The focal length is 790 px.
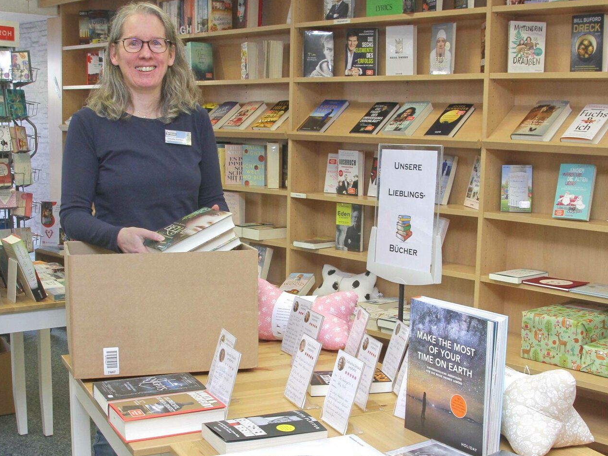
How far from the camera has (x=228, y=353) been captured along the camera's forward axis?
1641mm

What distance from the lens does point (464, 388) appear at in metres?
1.41

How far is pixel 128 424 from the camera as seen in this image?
4.89ft

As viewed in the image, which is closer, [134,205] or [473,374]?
[473,374]

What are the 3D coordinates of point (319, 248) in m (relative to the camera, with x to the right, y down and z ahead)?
(0.09, 0.12, 4.51)

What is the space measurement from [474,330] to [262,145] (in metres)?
3.59

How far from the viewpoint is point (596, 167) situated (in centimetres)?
351

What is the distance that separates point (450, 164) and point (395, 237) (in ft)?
6.36

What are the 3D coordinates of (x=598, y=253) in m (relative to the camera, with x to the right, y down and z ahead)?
(1.31, 0.12, 3.56)

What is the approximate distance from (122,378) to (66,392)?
2.76 m

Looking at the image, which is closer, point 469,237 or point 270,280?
point 469,237

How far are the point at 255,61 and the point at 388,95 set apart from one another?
0.93 m

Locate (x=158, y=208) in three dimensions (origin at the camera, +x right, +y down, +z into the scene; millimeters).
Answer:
(-424, -57, 2278)

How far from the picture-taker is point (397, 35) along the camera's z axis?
13.5ft

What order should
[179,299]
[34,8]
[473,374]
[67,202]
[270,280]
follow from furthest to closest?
1. [34,8]
2. [270,280]
3. [67,202]
4. [179,299]
5. [473,374]

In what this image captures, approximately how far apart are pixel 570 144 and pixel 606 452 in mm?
1292

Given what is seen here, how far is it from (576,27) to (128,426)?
9.15 feet

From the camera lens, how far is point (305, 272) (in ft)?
15.7

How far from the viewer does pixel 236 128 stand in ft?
15.8

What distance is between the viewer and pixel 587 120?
11.1ft

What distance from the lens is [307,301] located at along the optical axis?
2120mm

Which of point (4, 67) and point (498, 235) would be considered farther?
point (4, 67)

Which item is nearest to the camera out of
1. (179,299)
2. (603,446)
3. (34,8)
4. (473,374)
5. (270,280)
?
(473,374)
